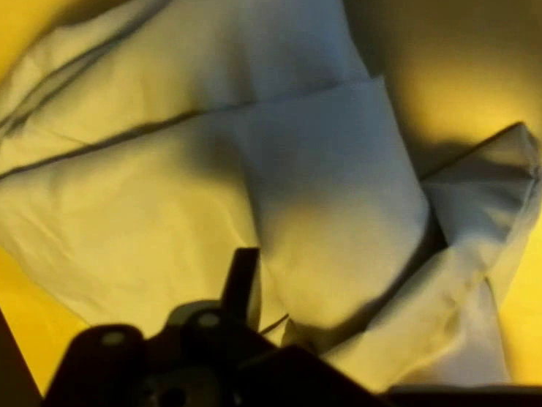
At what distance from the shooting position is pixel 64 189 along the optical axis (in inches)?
7.51

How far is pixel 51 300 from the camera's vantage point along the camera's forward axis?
34.2 cm

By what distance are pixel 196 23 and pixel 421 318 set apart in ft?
0.366

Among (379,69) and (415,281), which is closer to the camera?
(415,281)

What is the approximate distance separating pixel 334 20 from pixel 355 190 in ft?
0.162

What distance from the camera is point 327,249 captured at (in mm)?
167

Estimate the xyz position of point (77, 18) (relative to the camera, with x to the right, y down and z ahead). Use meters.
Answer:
(-0.079, -0.076, 0.228)

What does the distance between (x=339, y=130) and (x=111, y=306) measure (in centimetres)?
13.3

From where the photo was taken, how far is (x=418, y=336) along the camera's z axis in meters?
0.172

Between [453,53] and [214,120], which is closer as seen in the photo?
[214,120]

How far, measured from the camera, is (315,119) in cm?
15.4

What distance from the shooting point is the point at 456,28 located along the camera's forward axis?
0.185 m

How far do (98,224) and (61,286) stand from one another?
0.169ft

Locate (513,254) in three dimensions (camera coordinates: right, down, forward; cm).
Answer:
(9.1, 1.9, 19.5)

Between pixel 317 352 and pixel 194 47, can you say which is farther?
pixel 317 352

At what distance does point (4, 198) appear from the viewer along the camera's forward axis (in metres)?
0.208

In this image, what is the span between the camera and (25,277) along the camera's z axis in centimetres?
33.9

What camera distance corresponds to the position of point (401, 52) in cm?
19.4

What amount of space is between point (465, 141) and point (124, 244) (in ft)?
0.442

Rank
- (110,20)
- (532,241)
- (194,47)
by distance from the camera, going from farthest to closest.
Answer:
(532,241)
(110,20)
(194,47)

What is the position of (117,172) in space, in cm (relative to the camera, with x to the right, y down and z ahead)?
(-5.0, -1.0, 18.0)

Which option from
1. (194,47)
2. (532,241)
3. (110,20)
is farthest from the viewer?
(532,241)

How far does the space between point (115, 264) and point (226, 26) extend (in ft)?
0.352
